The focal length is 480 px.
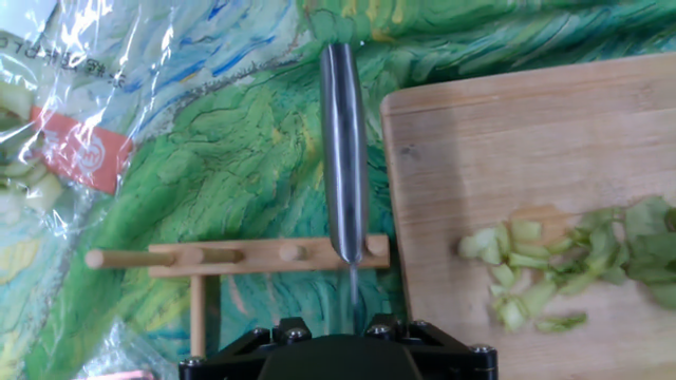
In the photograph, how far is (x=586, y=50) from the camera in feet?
1.083

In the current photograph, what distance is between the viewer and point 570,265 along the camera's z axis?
0.302 meters

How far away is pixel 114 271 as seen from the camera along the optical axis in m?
0.324

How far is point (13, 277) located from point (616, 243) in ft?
1.300

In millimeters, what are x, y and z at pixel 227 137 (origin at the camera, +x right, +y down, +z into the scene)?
(-80, -42, 332)

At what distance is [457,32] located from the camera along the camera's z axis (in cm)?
33.2

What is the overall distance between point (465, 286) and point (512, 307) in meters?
0.032

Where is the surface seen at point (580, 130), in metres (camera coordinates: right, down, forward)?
(0.157, -0.044, 0.316)

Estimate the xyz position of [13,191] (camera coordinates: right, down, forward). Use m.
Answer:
(-0.223, -0.004, 0.324)

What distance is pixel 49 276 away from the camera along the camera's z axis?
1.059ft

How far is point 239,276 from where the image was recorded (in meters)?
0.324

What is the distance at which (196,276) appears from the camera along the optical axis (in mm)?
316

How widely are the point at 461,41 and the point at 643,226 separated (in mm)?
168

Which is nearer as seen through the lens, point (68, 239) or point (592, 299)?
point (592, 299)

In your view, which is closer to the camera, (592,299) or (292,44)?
(592,299)

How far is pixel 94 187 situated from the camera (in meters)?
0.327

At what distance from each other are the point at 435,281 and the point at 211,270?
0.475 feet

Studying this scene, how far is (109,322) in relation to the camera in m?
0.320

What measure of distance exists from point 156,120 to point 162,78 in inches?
1.20

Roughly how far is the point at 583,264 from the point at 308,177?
18.4 cm
